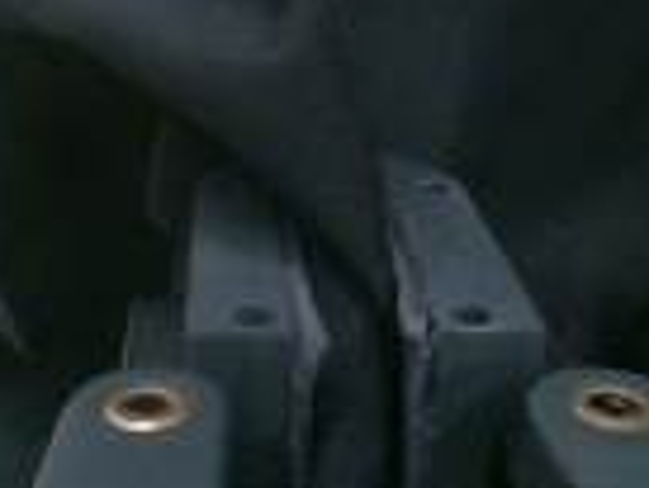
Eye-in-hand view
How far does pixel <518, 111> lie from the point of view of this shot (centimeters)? 15.5 cm from the camera.
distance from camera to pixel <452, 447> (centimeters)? 8.6 cm from the camera.
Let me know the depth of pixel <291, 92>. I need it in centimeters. It's roughly 9.9 cm from the lens.
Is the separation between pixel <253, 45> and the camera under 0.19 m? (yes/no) yes
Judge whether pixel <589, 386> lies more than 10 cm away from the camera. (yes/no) no
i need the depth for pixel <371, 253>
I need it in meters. That's 0.095 m.
